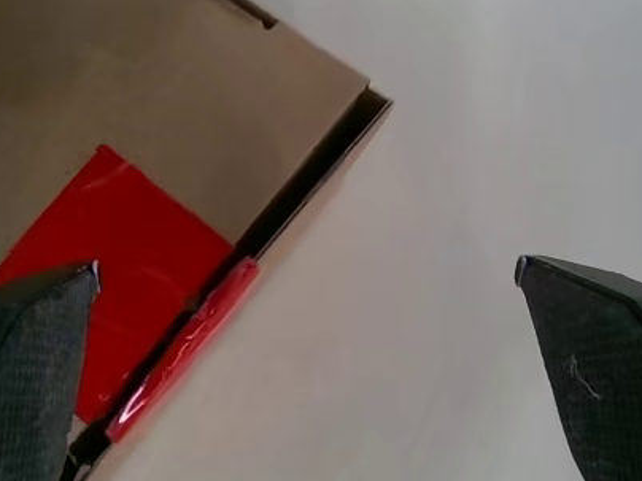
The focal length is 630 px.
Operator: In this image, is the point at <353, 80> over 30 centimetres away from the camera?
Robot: Nope
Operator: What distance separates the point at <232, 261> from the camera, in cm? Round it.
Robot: The point at <232, 261> sits about 13 centimetres away.
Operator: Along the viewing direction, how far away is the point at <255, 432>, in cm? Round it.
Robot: 17 centimetres or so.
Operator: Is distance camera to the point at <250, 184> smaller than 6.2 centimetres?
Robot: Nope
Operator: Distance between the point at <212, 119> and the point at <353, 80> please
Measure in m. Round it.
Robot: Just about 0.03 metres.
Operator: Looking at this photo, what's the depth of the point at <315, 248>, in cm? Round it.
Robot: Somewhere near 18 centimetres.
